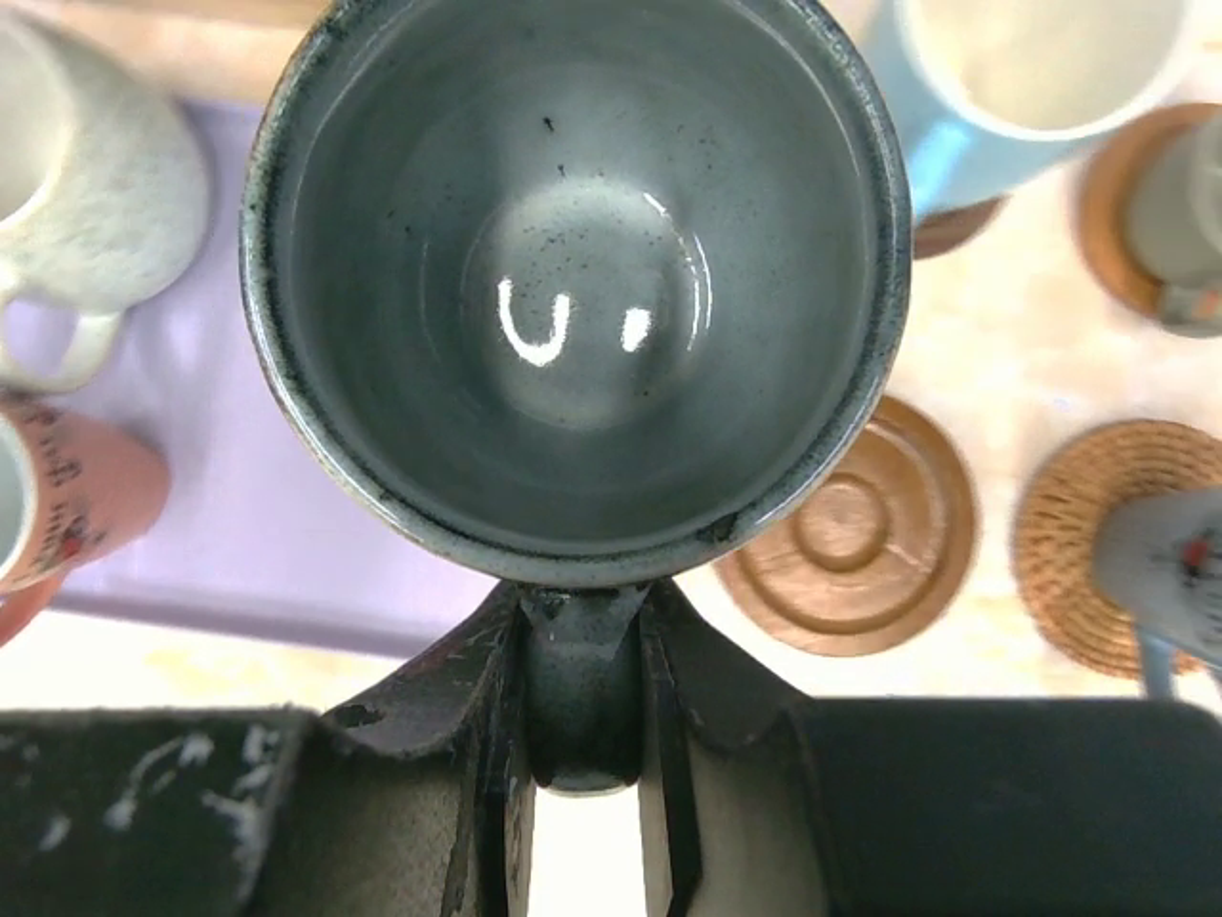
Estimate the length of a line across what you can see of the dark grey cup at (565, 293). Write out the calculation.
Real size ≈ 7.7 cm
Edge pixels: (245, 293), (905, 293)
Size in the image = 905 − 245 = 660 px
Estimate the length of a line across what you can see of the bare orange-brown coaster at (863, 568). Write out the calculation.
Real size ≈ 10.3 cm
Edge pixels: (779, 638), (959, 459)
Size in the image = √((959 − 779)² + (638 − 459)²) = 254 px
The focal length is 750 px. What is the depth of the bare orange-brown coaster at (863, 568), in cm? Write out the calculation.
Depth = focal length × real size ÷ size in the image = 750 × 10.3 ÷ 254 = 30.4 cm
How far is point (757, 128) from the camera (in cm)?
10.0
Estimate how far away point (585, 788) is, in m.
0.105
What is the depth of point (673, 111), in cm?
10.5
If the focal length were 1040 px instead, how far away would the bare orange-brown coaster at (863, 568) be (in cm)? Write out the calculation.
Depth = focal length × real size ÷ size in the image = 1040 × 10.3 ÷ 254 = 42.2 cm
